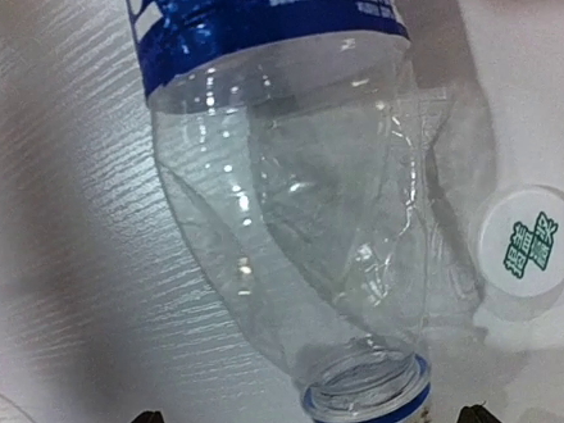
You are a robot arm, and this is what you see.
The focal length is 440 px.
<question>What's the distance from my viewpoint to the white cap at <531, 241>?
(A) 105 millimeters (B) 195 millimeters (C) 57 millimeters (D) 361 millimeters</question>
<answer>(A) 105 millimeters</answer>
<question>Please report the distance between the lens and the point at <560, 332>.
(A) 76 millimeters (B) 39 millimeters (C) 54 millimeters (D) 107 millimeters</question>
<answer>(D) 107 millimeters</answer>
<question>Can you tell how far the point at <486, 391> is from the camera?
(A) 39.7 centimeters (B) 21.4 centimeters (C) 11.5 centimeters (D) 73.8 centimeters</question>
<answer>(C) 11.5 centimeters</answer>
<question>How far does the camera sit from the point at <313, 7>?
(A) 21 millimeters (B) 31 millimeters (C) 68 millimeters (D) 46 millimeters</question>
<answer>(C) 68 millimeters</answer>
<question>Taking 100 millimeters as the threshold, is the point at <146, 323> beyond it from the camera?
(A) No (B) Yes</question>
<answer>(B) Yes</answer>
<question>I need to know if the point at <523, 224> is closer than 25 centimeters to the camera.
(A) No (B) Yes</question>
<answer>(B) Yes</answer>
